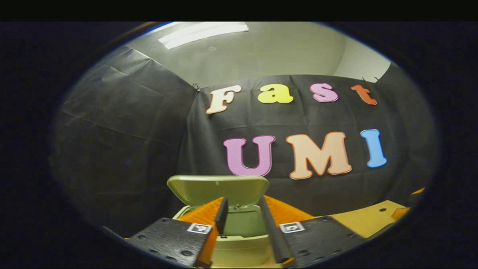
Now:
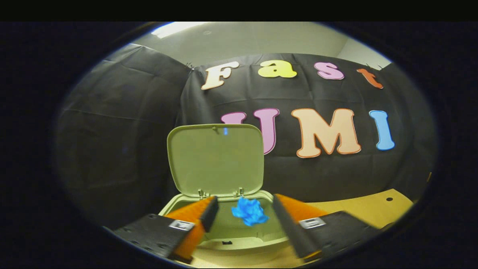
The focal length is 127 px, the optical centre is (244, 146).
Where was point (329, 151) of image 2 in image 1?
[320, 173]
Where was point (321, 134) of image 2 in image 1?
[312, 157]
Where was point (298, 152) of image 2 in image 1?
[291, 175]
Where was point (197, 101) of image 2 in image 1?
[202, 125]
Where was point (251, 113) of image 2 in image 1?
[250, 139]
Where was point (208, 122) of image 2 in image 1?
[212, 146]
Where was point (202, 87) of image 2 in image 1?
[207, 111]
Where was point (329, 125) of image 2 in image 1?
[320, 149]
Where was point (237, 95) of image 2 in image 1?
[238, 121]
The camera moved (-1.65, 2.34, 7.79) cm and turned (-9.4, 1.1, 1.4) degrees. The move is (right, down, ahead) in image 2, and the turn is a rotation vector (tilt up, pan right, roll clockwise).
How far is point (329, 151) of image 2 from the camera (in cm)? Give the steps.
In image 1: (320, 173)
Lens distortion: too large to triangulate
Estimated depth ≈ 51.0 cm
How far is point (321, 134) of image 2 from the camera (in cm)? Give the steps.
In image 1: (312, 157)
Lens distortion: too large to triangulate
Estimated depth ≈ 51.4 cm
